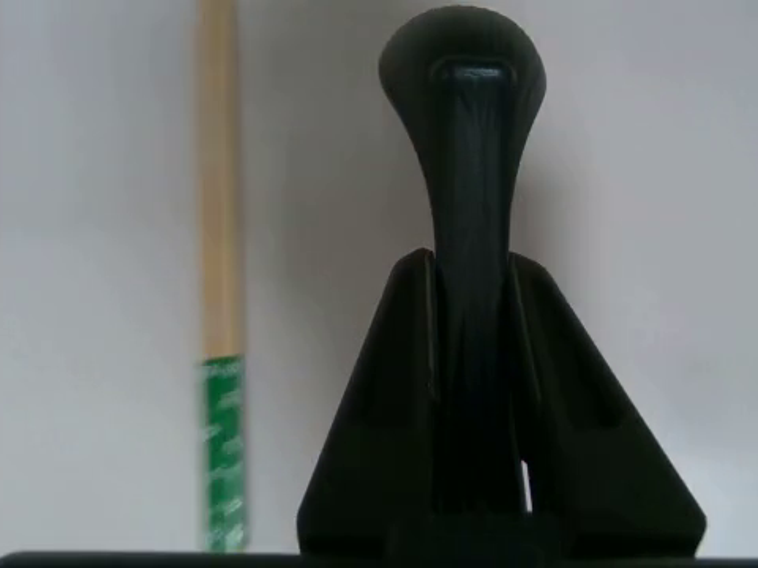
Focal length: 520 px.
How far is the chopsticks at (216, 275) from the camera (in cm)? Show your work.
Actual size ≈ 1.4 cm
Edges: (201, 276), (240, 275)
Size in the image = √((240 - 201)² + (276 - 275)²) = 39 px
Depth = focal length · actual size / size in the image = 520 · 1.4 / 39 = 18.7 cm
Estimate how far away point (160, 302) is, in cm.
18.1
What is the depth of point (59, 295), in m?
0.18
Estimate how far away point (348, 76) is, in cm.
17.8
